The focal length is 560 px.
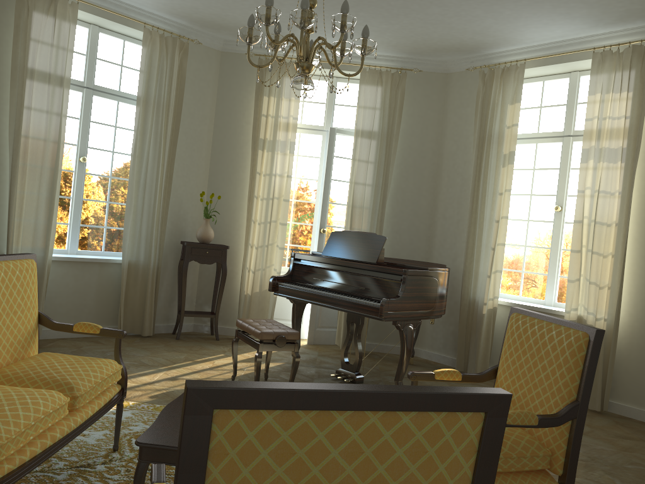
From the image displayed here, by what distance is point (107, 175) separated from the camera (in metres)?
6.39

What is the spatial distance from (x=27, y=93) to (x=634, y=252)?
5.91m

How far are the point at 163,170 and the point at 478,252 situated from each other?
12.0 feet

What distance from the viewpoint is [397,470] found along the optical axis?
113cm

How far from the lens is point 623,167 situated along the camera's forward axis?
5137 millimetres

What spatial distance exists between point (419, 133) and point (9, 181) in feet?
14.8

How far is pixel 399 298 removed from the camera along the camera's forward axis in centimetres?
458

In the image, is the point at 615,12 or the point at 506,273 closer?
the point at 615,12

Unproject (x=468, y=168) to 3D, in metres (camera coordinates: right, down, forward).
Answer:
(1.71, -0.86, 6.54)

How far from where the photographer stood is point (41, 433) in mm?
2346

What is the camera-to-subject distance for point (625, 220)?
5.15 meters

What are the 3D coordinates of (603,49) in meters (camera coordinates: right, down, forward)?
(2.77, -1.90, 5.52)

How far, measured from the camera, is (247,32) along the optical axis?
294 cm

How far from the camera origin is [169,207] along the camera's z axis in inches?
260

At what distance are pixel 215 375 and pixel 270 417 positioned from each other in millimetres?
4228

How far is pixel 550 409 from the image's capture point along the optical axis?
2.55 metres

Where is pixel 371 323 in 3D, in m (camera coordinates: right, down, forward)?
(0.61, 1.01, 6.90)

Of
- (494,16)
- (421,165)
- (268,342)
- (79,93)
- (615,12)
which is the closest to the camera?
(268,342)

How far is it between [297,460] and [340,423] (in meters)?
0.11

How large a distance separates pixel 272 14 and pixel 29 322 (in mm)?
2102

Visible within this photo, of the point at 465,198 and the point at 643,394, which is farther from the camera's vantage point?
the point at 465,198

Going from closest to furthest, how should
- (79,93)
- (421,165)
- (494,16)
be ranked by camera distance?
(494,16) → (79,93) → (421,165)

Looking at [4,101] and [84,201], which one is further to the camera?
[84,201]
